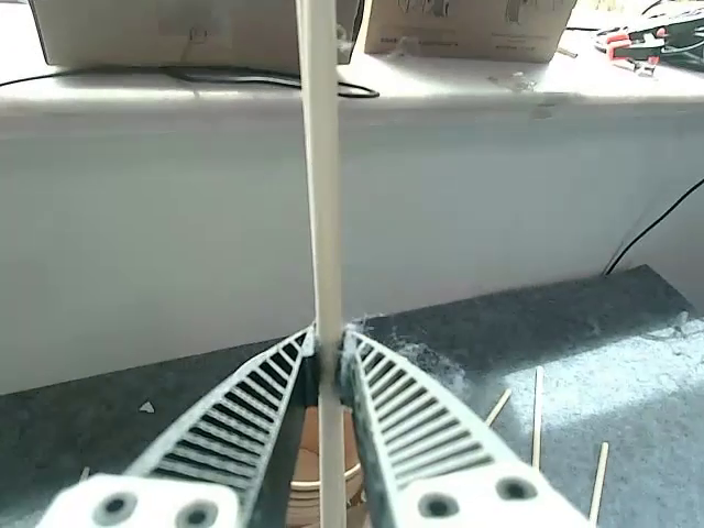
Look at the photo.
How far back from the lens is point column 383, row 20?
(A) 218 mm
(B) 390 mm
B
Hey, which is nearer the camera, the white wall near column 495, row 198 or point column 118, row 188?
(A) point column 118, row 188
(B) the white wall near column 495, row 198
A
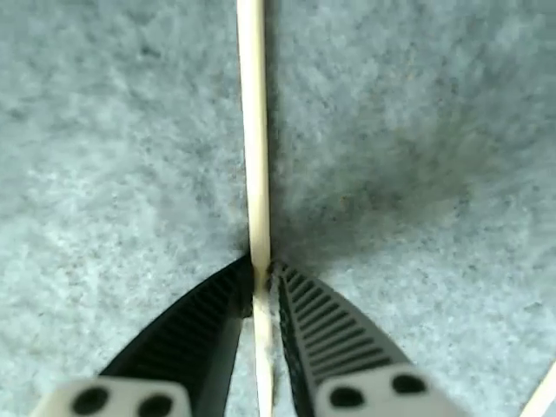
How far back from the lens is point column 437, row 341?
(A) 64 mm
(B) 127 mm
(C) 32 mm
B
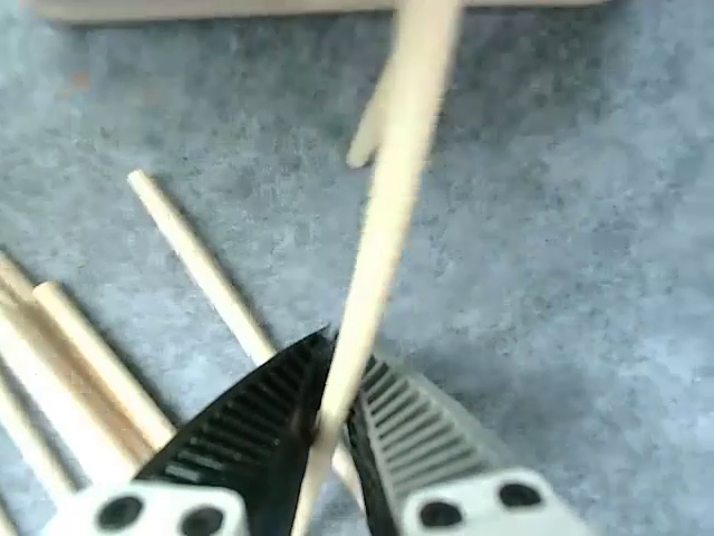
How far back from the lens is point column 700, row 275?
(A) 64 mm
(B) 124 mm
B
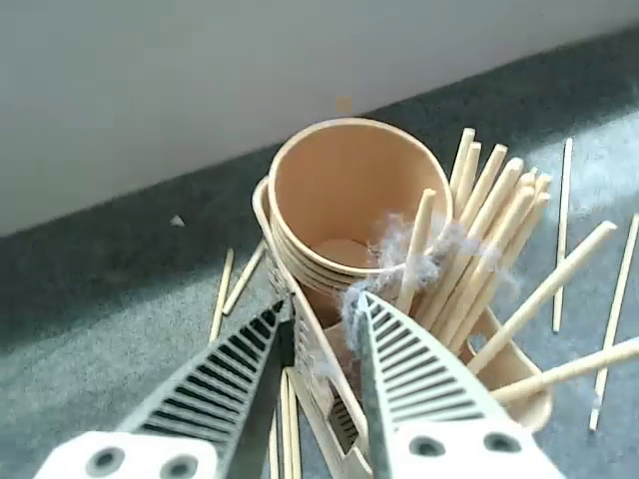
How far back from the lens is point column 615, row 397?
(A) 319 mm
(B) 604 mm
A
